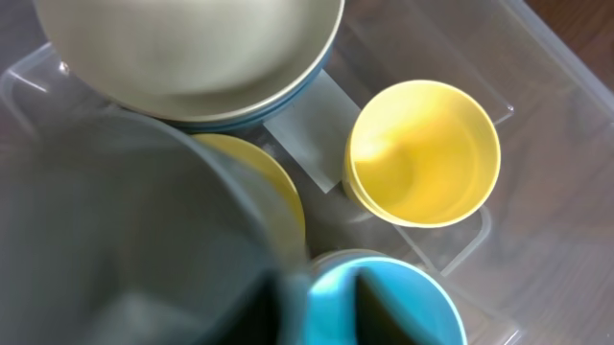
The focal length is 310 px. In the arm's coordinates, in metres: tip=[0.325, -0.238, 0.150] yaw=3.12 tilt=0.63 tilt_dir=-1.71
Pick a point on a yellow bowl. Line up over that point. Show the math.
Yellow bowl: pixel (423, 162)
Where the gripper would land: (291, 247)
Offset right in the image ≈ 0.092 m
Offset up in the image ≈ 0.062 m
Image right, in the arm's axes = (cos(yaw), sin(yaw)) = (cos(3.12), sin(3.12)) = (-1.000, 0.022)
Image up, in the arm's axes = (-sin(yaw), cos(yaw)) = (-0.022, -1.000)
Move = offset right × image right + offset up × image up = 0.092 × (-1.000, 0.022) + 0.062 × (-0.022, -1.000) = (-0.093, -0.060) m
Target = tip + move = (0.325, -0.238) + (-0.093, -0.060) = (0.232, -0.298) m
Length of the move = √((-0.093)² + (-0.060)²) = 0.111 m
Already lined up (within 0.02 m)? 0.111 ≥ 0.02, so no
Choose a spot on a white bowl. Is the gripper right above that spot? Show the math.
White bowl: pixel (195, 60)
Where the gripper would land: (291, 247)
Offset right in the image ≈ -0.076 m
Offset up in the image ≈ 0.138 m
Image right, in the arm's axes = (cos(yaw), sin(yaw)) = (cos(3.12), sin(3.12)) = (-1.000, 0.022)
Image up, in the arm's axes = (-sin(yaw), cos(yaw)) = (-0.022, -1.000)
Move = offset right × image right + offset up × image up = -0.076 × (-1.000, 0.022) + 0.138 × (-0.022, -1.000) = (0.073, -0.140) m
Target = tip + move = (0.325, -0.238) + (0.073, -0.140) = (0.398, -0.378) m
Length of the move = √(0.073² + (-0.140)²) = 0.158 m
Lined up (within 0.02 m)? 0.158 ≥ 0.02, so no
